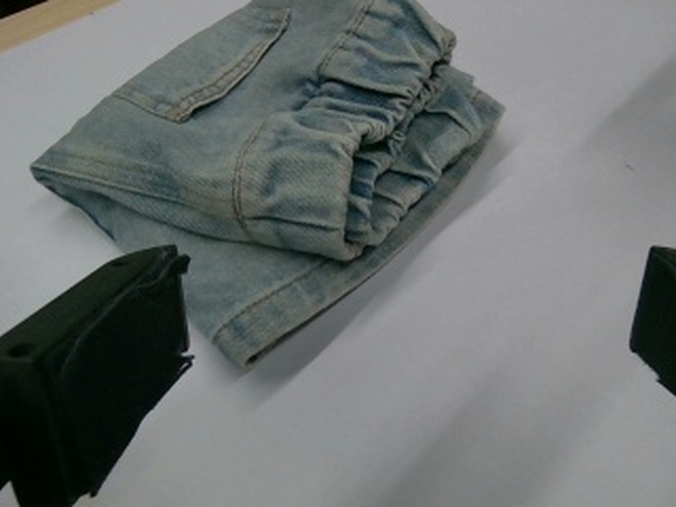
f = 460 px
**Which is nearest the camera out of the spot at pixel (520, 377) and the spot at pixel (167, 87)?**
The spot at pixel (520, 377)

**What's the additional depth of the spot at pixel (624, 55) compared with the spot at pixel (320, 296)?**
10.1 centimeters

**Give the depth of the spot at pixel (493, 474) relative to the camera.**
15.7 centimeters

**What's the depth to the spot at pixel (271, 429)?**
17.4 centimeters

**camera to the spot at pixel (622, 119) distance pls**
25.4 centimeters

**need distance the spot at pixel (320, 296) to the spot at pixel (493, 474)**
9.1 centimeters

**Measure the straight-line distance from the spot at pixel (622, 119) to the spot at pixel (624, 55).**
6.7 centimeters

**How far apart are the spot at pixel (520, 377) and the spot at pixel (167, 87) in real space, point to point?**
21.6 centimeters

